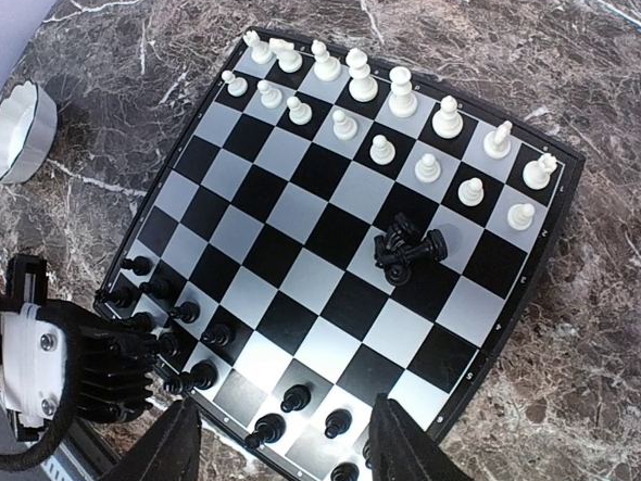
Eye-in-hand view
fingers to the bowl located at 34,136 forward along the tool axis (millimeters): 297
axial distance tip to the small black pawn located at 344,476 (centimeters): 4.7
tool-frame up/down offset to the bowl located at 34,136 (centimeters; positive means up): +3.3
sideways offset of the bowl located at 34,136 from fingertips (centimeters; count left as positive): +28.3
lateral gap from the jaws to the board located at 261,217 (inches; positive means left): +0.6
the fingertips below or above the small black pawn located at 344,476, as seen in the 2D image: above
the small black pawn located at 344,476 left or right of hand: right
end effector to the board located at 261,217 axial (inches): 6.6
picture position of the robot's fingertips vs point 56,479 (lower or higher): higher
